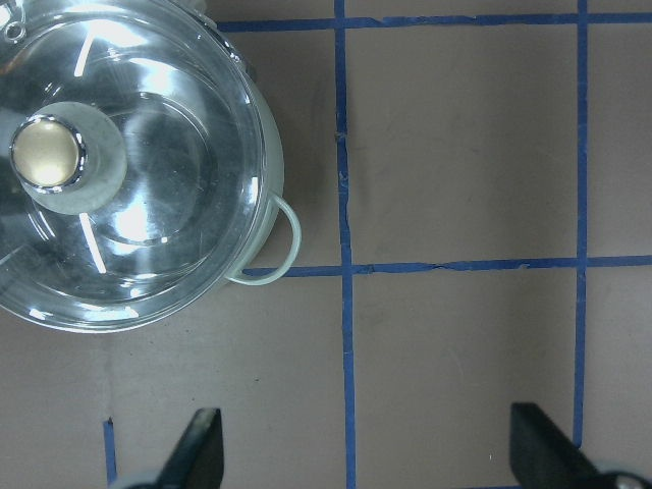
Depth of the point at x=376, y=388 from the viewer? ~48.3 centimetres.
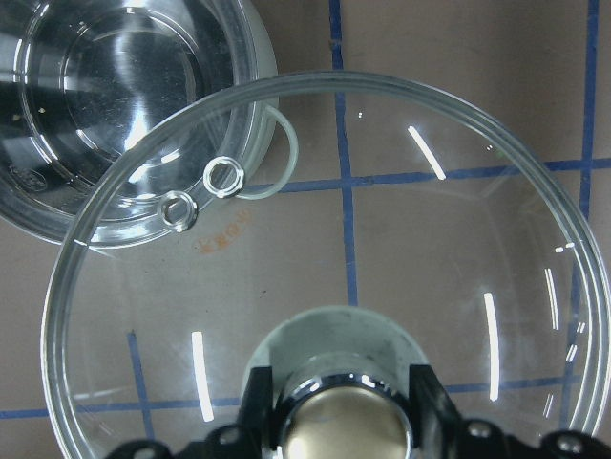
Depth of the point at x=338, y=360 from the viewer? ~14.0 centimetres.
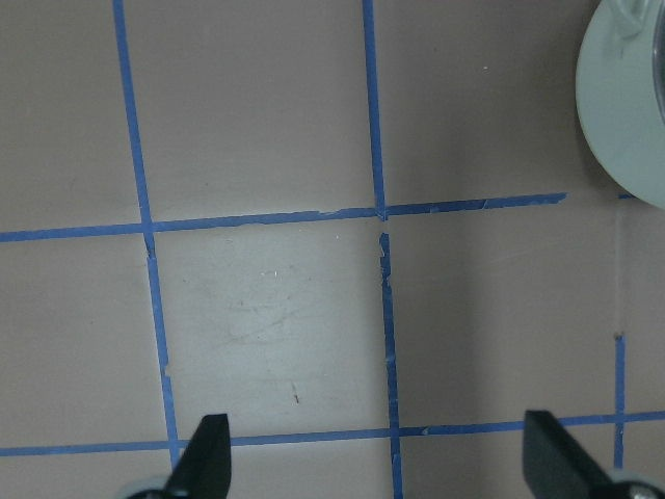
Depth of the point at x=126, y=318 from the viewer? ~50.7 centimetres.
